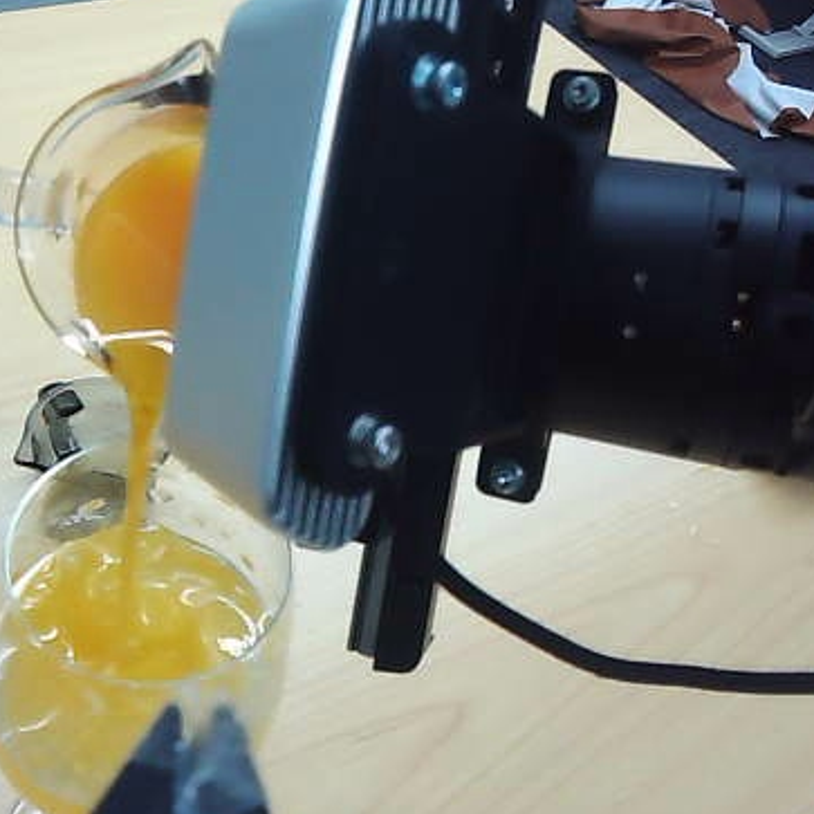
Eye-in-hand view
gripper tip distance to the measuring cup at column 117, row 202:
134 millimetres
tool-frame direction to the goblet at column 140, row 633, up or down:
down
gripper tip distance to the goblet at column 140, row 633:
154 millimetres
